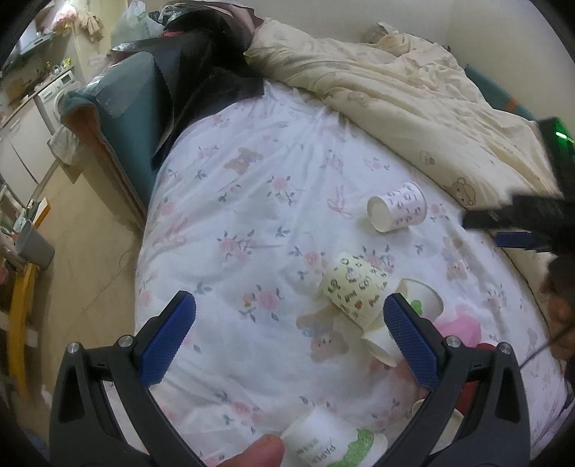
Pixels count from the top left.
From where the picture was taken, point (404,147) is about 37.5 centimeters away.
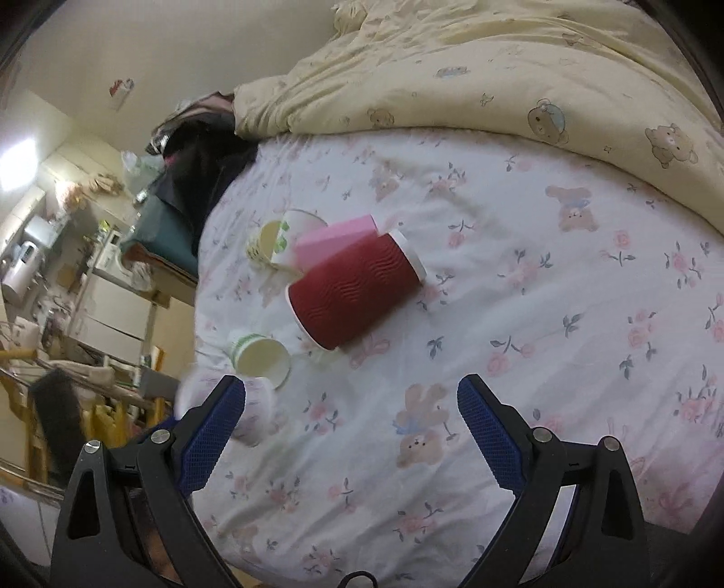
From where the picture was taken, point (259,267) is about 47.4 centimeters away.
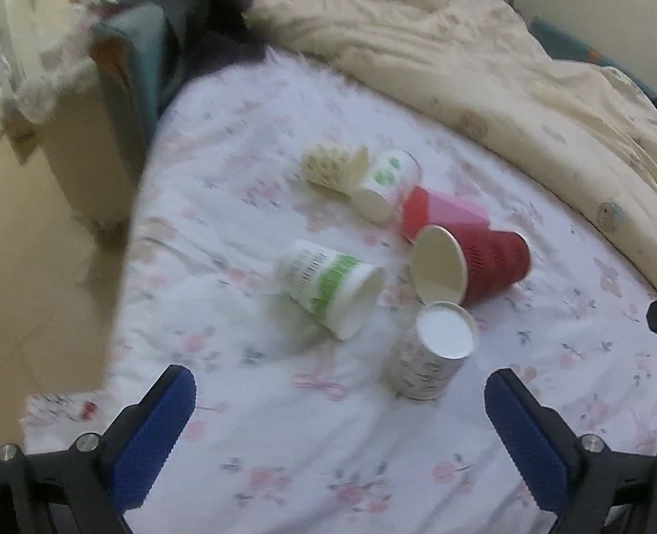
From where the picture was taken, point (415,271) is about 36.2 centimeters away.
